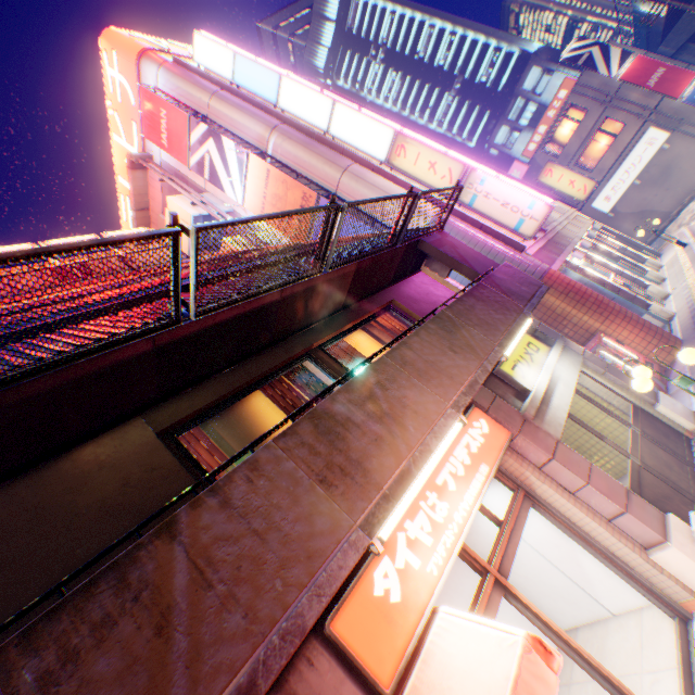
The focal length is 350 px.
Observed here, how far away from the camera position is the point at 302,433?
133 inches

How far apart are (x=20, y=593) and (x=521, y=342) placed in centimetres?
873

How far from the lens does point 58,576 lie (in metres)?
3.12

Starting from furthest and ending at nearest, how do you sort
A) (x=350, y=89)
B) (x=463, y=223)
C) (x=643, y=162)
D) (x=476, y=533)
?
1. (x=350, y=89)
2. (x=643, y=162)
3. (x=463, y=223)
4. (x=476, y=533)

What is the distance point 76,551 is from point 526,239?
14.8m

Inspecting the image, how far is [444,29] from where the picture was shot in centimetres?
5431

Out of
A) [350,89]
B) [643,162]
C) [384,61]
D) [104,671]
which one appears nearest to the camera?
[104,671]

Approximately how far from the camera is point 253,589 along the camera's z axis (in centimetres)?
238

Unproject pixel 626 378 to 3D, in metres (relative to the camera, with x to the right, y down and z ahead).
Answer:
(6.60, 0.73, 8.23)

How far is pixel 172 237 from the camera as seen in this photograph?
331cm

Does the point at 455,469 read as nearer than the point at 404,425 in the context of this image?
No

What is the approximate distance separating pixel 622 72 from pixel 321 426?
38.4 metres

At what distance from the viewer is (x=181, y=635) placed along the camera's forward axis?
6.91 feet

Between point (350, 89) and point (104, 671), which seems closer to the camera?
point (104, 671)

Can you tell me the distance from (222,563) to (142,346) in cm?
252

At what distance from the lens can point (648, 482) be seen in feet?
19.9

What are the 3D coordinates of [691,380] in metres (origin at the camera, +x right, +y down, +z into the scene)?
(5.83, 0.56, 5.89)

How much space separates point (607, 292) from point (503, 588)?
13599 mm

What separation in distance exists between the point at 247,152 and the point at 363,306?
42.0ft

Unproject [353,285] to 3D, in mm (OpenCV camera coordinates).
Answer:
(124, -1297, 7219)

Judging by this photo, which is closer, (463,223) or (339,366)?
(339,366)

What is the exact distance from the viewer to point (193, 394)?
16.1 feet

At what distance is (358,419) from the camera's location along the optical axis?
3729mm
